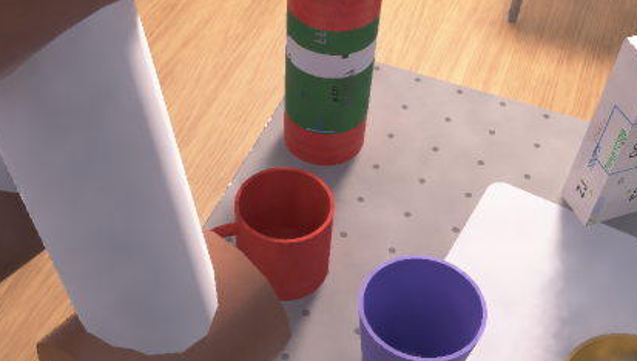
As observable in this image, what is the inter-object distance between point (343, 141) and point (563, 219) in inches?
8.10

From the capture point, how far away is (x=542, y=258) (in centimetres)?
71.5

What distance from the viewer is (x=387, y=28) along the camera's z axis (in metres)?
2.40

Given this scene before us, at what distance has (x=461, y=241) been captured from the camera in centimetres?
72.4

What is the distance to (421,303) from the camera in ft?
1.99

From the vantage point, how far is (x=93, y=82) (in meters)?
0.32

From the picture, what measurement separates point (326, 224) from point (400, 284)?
76 mm

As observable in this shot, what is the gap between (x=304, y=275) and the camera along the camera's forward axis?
65.4 centimetres

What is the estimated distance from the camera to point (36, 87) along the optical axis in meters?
0.31

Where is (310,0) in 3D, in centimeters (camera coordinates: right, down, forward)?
(-0.6, -13.5, 65.3)

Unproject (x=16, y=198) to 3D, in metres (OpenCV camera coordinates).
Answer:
(-0.143, 0.008, 0.397)

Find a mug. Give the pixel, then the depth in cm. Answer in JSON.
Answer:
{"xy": [284, 216], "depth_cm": 70.9}

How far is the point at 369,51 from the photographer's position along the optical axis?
0.70 meters
